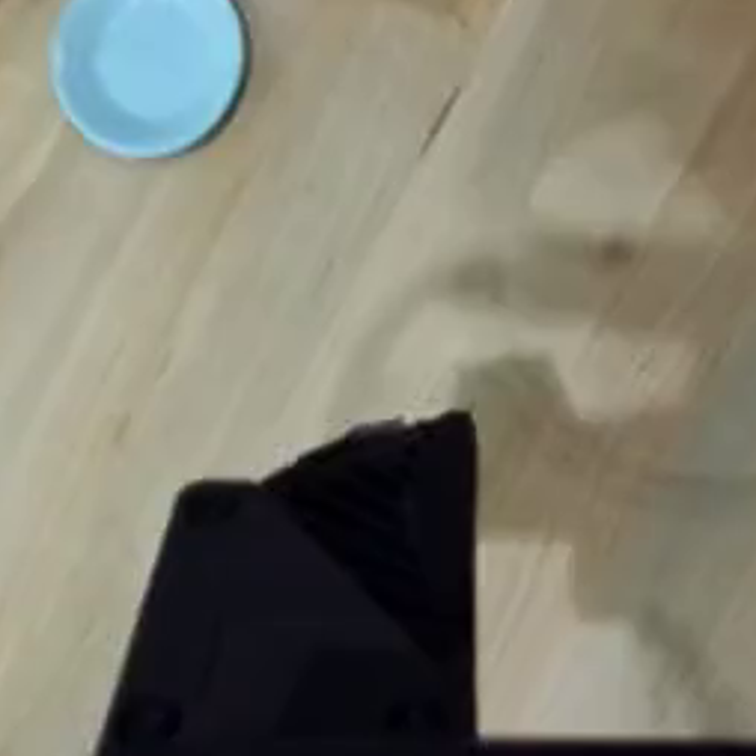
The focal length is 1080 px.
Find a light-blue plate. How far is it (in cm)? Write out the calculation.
Location: (147, 46)
Endpoints: (52, 56), (245, 56)
Size in the image = 245 - 52 = 193 px
Real size ~ 7.9 cm
Depth = focal length * real size / size in the image = 1080 * 7.9 / 193 = 44.2 cm
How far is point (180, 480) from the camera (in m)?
0.428
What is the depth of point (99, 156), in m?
0.437
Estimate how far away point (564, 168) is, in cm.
41.0
